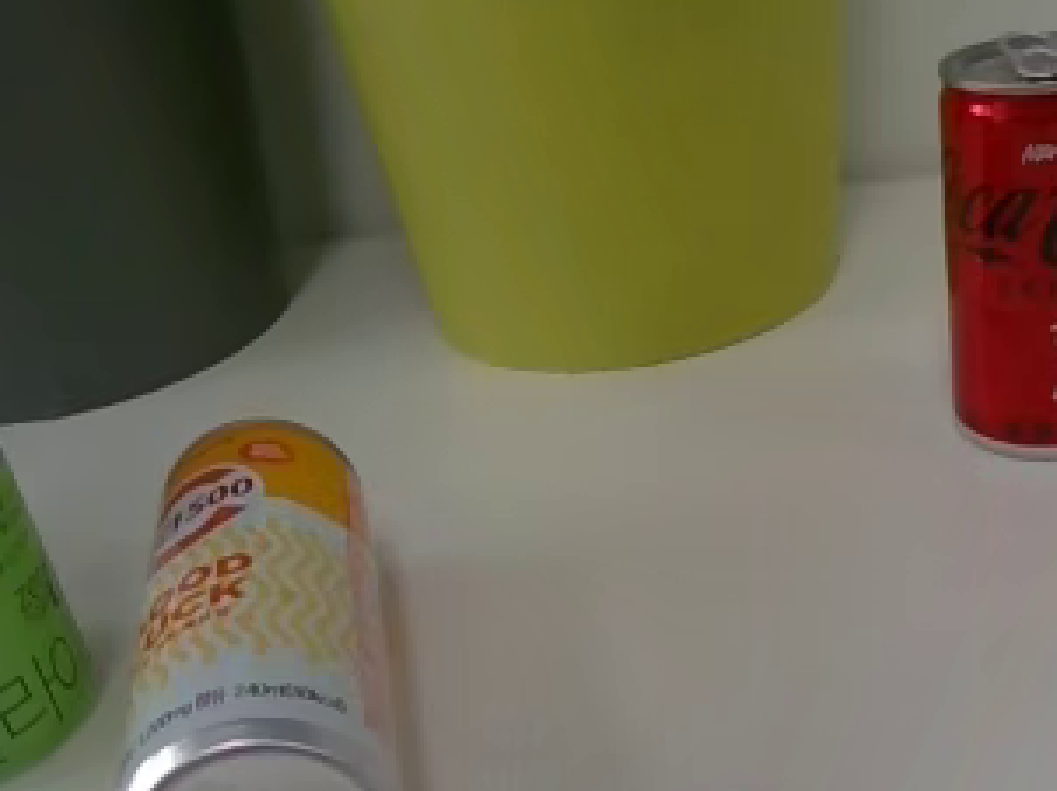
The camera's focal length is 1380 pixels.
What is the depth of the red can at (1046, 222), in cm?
36.5
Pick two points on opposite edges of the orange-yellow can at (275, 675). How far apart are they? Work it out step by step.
Real span ≈ 4.9 cm
Opposite edges: (134, 675), (386, 675)
Span in pixels = 386 − 134 = 252 px
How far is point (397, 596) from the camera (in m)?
0.367
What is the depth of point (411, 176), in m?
0.462
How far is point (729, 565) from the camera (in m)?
0.358
